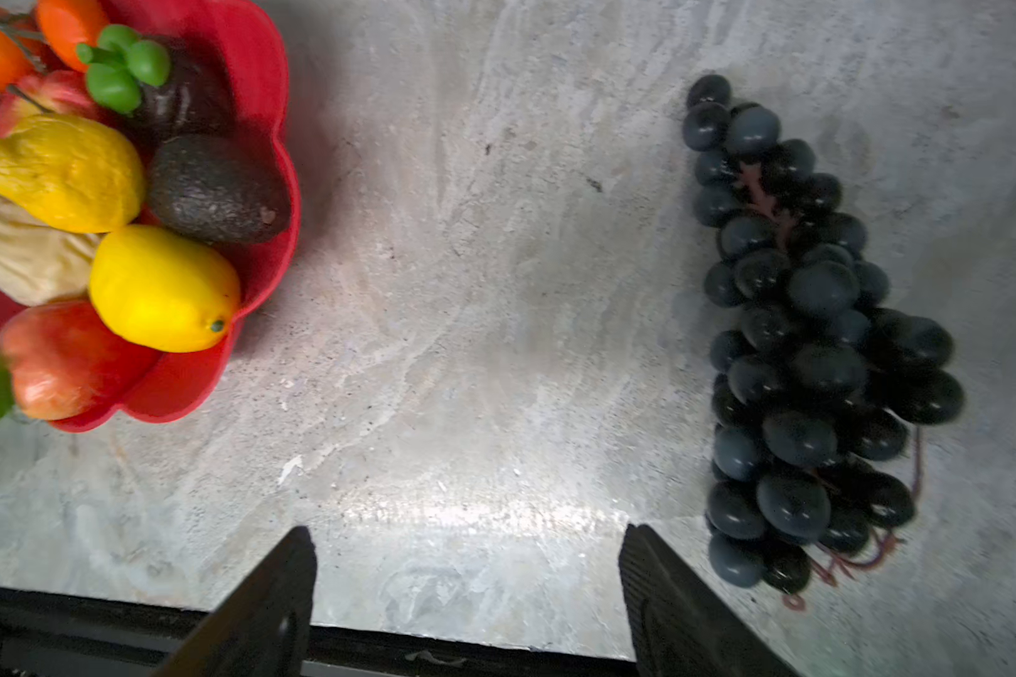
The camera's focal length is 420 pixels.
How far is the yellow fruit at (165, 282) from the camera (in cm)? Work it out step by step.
Real span: about 5.6 cm
Opposite edges: (143, 344), (182, 237)
Span in the image = sqrt((182 - 143)^2 + (344 - 237)^2) = 114 px
Distance = focal length * real span / span in the image = 420 * 5.6 / 114 = 20.6 cm
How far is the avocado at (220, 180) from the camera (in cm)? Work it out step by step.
Real span: about 5.1 cm
Opposite edges: (216, 241), (223, 138)
Span in the image = sqrt((223 - 216)^2 + (241 - 138)^2) = 103 px
Distance = focal length * real span / span in the image = 420 * 5.1 / 103 = 20.8 cm
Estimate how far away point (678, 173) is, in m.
0.202
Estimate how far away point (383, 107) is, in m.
0.247
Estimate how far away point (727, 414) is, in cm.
16.5
